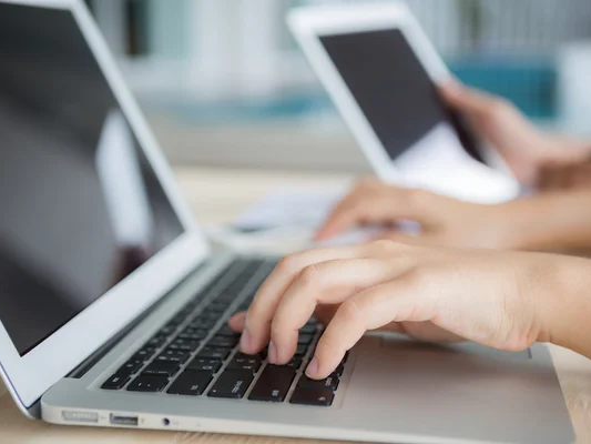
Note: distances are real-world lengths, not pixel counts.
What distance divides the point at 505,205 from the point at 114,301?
1.55 ft

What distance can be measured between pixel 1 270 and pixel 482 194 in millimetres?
865

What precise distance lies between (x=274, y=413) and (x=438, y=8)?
15.1ft

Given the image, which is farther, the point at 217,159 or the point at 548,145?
the point at 217,159

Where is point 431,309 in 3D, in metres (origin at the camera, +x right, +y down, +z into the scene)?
(0.09, 0.06, 0.52)

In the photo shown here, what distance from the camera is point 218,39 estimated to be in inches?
156

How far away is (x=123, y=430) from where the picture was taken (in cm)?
47

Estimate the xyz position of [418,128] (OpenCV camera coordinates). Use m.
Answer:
(0.19, -0.15, 1.17)

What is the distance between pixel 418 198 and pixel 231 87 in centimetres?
335

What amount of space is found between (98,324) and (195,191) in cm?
73

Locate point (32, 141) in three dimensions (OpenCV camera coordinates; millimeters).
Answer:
(-225, -69, 641)

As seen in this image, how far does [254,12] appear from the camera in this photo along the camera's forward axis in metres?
3.93

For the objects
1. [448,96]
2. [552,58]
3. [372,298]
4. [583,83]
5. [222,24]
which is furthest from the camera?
[552,58]

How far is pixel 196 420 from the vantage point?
17.8 inches

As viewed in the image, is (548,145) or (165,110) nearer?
(548,145)

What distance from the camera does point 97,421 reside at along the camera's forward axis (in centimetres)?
46

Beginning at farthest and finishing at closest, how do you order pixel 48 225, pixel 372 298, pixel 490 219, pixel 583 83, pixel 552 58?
pixel 552 58 > pixel 583 83 > pixel 490 219 > pixel 48 225 > pixel 372 298

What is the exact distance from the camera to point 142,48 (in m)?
4.42

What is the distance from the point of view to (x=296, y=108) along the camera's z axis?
16.8ft

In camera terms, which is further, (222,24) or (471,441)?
(222,24)

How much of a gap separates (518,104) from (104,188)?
512 cm

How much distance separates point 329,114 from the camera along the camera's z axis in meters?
4.34

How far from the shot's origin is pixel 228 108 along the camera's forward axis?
4114 millimetres
